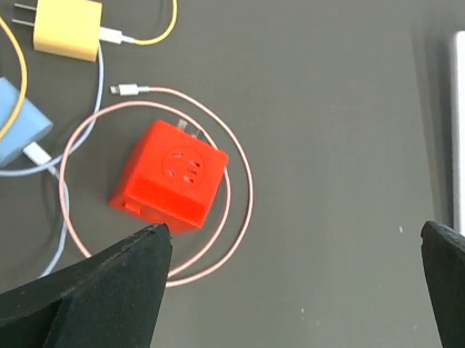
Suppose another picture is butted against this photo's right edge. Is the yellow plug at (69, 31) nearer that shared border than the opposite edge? No.
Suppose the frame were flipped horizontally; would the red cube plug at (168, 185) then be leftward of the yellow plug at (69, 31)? Yes.
